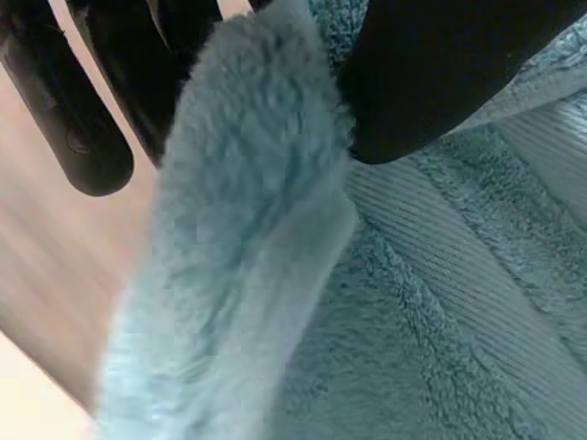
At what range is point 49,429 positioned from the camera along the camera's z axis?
506 mm

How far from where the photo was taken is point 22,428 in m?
0.481

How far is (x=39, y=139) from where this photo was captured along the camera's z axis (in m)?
0.525

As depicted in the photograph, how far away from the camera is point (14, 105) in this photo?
1.690ft

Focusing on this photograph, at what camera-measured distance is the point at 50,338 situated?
1.855ft

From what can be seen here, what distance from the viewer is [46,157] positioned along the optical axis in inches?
20.85
